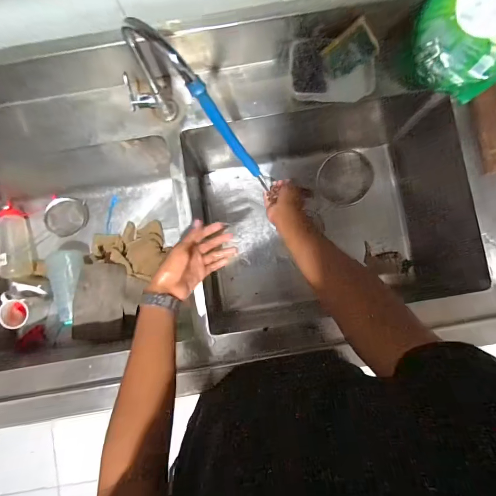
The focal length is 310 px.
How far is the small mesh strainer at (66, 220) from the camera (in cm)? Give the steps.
Edge pixels: (43, 217), (89, 217)
Real size ≈ 13.4 cm
Apparent size = 89 - 43 = 46 px
Depth = focal length · real size / apparent size = 310 · 13.4 / 46 = 90.3 cm
